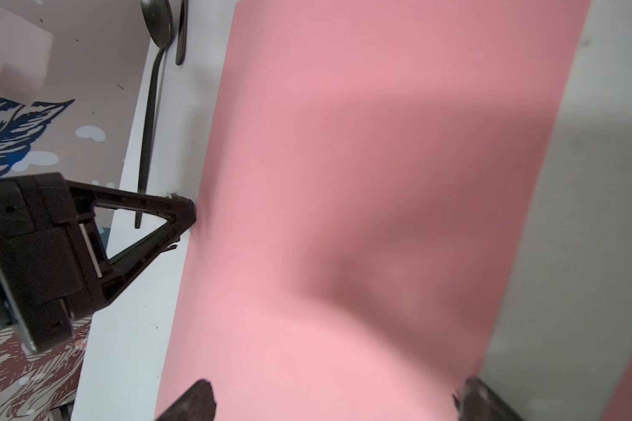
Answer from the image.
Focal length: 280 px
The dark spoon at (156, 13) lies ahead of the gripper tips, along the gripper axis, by 23 cm.
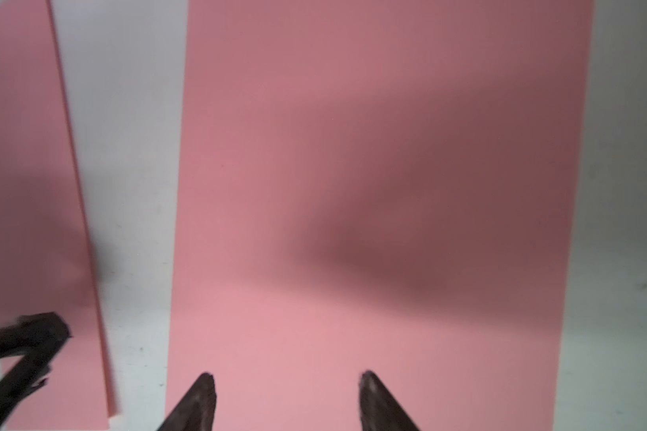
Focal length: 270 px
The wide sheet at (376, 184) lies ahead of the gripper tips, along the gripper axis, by 8 cm.
